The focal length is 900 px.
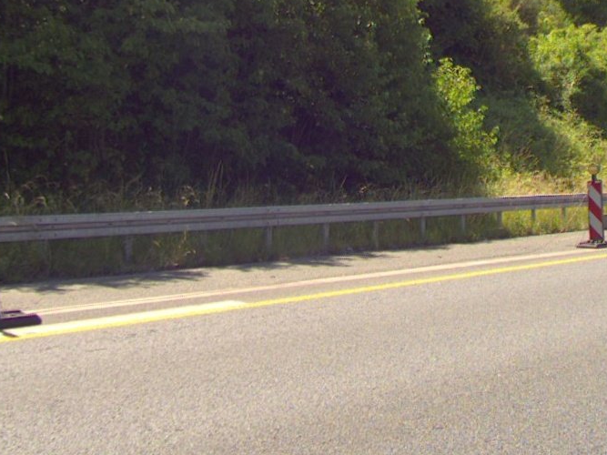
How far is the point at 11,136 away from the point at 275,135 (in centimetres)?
539

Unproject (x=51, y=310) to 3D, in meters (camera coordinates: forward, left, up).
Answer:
(9.01, 2.50, -0.78)

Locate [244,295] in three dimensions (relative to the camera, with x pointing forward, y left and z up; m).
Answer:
(9.86, 0.64, -0.70)

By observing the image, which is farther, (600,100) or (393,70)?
(600,100)

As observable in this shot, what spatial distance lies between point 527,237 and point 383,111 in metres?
3.88

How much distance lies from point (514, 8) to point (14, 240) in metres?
23.5

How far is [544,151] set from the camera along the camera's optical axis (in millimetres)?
27671

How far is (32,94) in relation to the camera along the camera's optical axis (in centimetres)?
1713

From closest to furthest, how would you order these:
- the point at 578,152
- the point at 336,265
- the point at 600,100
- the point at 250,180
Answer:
the point at 336,265 < the point at 250,180 < the point at 578,152 < the point at 600,100

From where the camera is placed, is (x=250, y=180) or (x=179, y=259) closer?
(x=179, y=259)

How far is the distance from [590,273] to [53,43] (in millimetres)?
9084

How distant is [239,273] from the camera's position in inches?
476

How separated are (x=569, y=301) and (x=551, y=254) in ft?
16.7

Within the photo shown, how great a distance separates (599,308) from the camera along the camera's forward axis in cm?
934

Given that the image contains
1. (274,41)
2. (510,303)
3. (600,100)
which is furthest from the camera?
(600,100)

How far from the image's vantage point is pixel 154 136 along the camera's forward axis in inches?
662

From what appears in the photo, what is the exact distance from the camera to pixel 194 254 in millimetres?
13494

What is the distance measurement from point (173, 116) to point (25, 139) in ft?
8.57

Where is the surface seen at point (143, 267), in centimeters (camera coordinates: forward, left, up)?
(1265, 224, -53)

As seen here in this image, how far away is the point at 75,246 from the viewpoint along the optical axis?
1247 centimetres

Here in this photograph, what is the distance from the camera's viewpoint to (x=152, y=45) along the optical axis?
15849 mm

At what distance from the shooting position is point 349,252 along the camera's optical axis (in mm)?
15250

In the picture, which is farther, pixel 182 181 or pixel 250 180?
pixel 250 180
